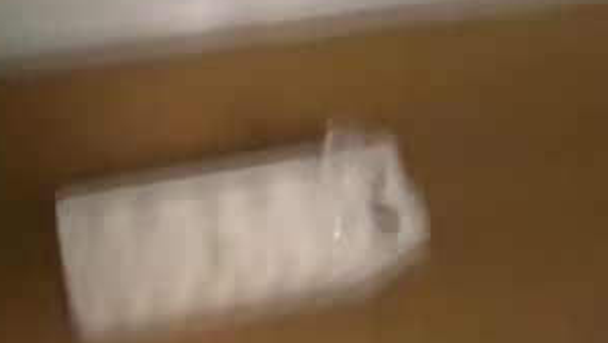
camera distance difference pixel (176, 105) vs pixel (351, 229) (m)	0.099
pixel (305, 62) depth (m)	0.481
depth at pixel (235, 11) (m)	0.464
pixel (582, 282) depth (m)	0.461
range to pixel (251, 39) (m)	0.479
